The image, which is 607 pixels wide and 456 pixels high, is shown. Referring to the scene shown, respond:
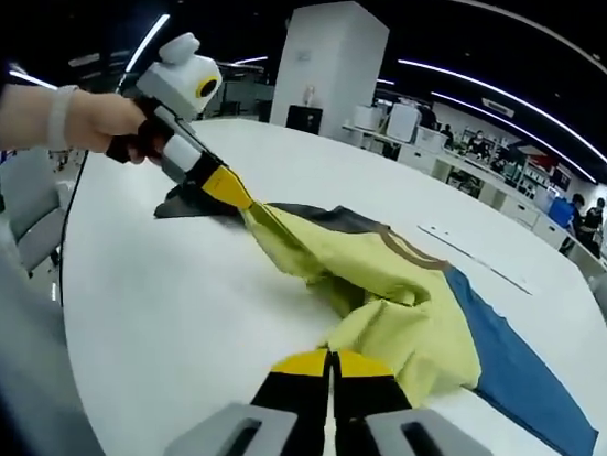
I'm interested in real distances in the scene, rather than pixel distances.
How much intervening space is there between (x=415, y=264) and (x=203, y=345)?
289 mm

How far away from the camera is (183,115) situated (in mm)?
198

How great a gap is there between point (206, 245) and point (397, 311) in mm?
240

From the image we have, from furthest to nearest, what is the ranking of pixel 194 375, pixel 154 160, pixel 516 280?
pixel 516 280, pixel 154 160, pixel 194 375

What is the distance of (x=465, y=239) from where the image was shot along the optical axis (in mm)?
414

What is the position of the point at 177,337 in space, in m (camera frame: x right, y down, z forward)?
(-0.115, 0.095, 0.170)

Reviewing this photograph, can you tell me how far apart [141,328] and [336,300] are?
20.4 cm

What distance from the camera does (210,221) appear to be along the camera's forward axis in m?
0.338

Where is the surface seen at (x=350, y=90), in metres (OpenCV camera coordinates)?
(0.561, -1.771, 2.574)

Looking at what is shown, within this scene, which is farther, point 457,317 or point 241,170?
point 241,170

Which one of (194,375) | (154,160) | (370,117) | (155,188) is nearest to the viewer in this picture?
(194,375)

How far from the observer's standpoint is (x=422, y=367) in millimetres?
154

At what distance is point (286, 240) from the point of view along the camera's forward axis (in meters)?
0.217

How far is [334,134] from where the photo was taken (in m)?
2.734

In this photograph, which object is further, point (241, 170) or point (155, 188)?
point (241, 170)

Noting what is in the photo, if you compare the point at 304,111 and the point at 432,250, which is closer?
the point at 432,250

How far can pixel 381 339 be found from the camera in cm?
17.2

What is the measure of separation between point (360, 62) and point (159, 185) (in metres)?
3.082

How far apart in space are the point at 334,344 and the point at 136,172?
2.038ft

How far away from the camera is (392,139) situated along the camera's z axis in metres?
2.199

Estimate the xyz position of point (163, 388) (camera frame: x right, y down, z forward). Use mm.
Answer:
(-116, 123, 127)

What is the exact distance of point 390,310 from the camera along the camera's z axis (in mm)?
182

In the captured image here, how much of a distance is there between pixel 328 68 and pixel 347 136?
3.092 ft
